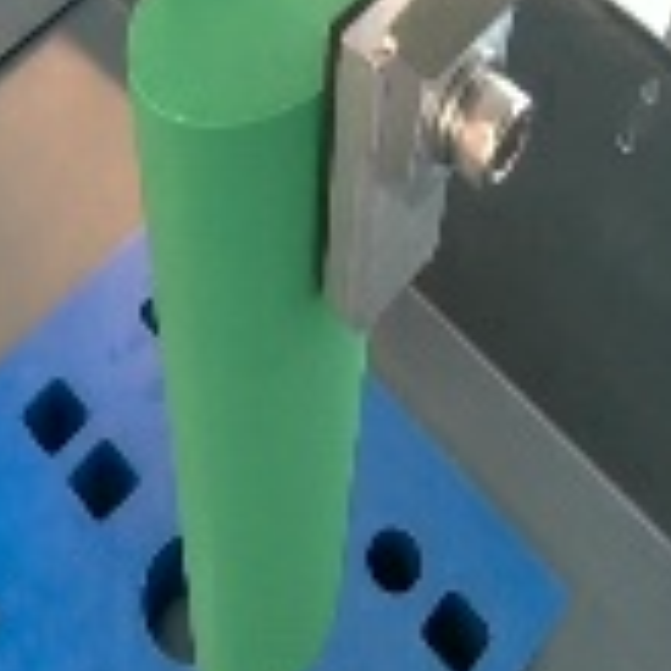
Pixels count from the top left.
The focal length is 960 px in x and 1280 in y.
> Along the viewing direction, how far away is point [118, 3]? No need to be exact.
around 0.58 m
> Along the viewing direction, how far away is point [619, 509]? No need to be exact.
around 0.48 m
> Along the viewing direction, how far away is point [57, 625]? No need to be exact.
around 0.37 m
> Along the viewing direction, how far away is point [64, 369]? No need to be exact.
around 0.42 m
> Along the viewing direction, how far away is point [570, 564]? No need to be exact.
around 0.46 m
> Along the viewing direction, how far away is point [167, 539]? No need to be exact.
around 0.39 m
